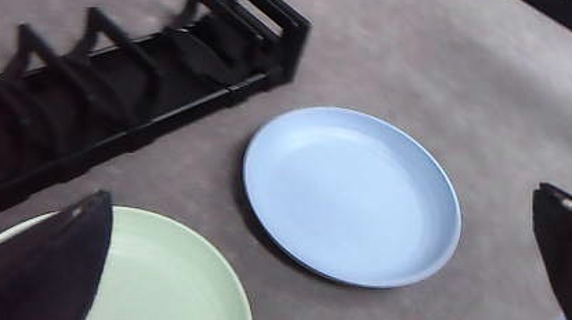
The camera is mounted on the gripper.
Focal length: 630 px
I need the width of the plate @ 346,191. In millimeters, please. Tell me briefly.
About 200 mm.
